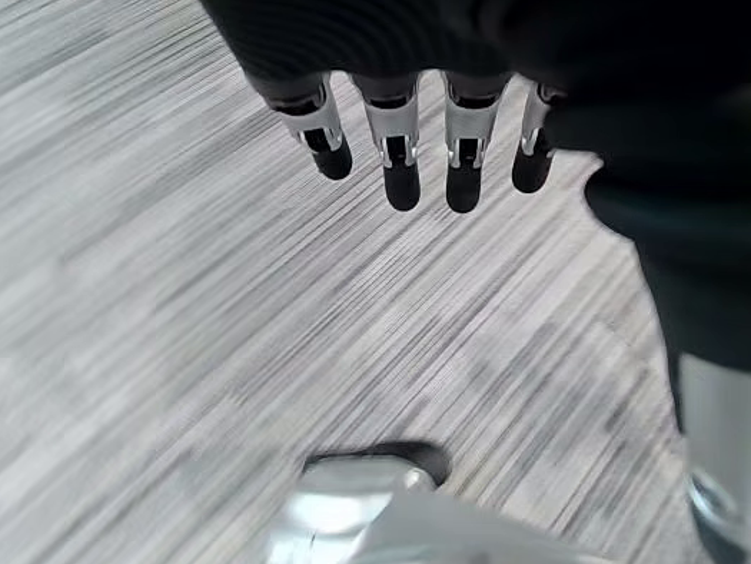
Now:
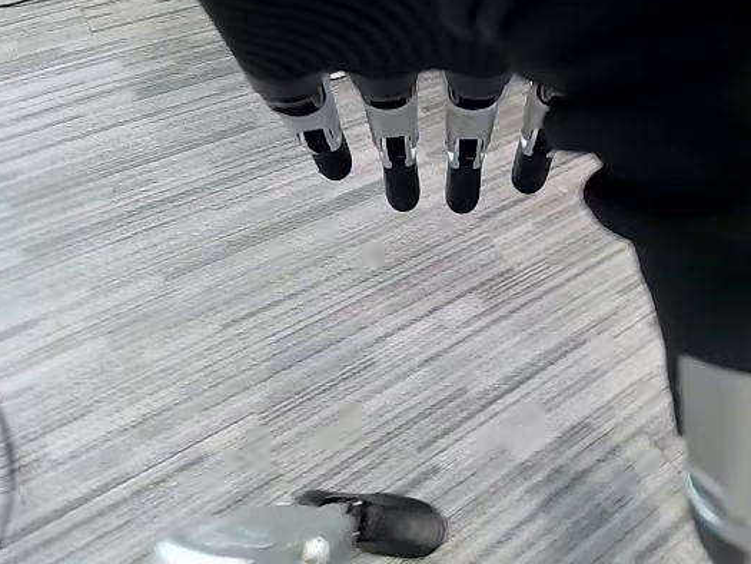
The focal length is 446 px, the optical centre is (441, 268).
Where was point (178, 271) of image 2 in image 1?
[74, 248]
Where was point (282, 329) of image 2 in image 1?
[230, 296]
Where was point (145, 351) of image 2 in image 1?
[69, 354]
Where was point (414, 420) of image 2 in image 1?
[396, 357]
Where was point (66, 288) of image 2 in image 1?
out of view
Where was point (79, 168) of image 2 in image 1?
out of view
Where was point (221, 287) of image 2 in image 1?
[137, 261]
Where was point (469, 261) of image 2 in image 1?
hidden
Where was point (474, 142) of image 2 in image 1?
on the gripper
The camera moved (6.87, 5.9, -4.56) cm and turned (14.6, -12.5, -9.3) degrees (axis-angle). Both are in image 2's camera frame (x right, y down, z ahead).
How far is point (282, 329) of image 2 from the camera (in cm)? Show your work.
In image 1: (230, 296)
Lens distortion: small
With the camera's turn undone = (230, 296) rotated by (-14.6, 12.5, 9.3) degrees = (323, 381)
Disparity in y = 381 − 329 = 52 px
Pixels from centre = 381 − 268 = 113 px
Depth = (focal length × move down − pixels from centre × move ahead) ÷ disparity = (446 × 5.9 − 113 × (-4.56)) ÷ 52 = (2631.4 − (-515.28)) ÷ 52 = 3146.68 ÷ 52 = 60.5 cm
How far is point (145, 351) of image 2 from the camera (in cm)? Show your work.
In image 1: (69, 354)
Lens distortion: small
With the camera's turn undone = (69, 354) rotated by (-14.6, 12.5, 9.3) degrees = (177, 407)
Disparity in y = 407 − 351 = 56 px
Pixels from centre = 407 − 268 = 139 px
Depth = (focal length × move down − pixels from centre × move ahead) ÷ disparity = (446 × 5.9 − 139 × (-4.56)) ÷ 56 = (2631.4 − (-633.84)) ÷ 56 = 3265.24 ÷ 56 = 58.3 cm
